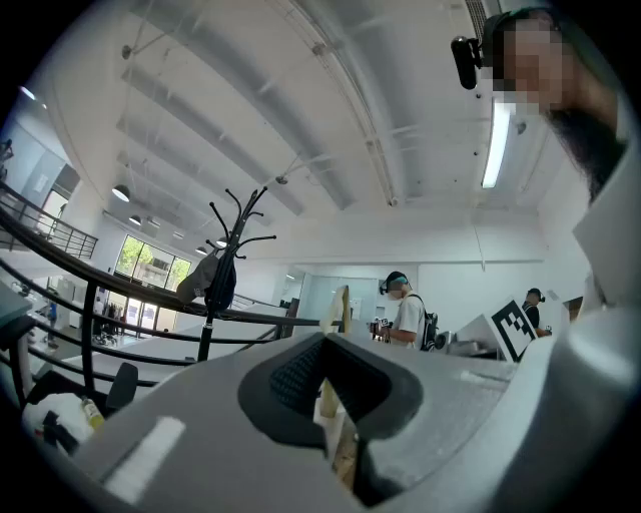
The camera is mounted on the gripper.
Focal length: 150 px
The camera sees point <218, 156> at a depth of 2.55 m.
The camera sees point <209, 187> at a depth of 3.24 m.
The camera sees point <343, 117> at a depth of 1.68 m.
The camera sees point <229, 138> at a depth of 2.22 m.
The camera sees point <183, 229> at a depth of 4.53 m.
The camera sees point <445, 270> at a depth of 2.44 m.
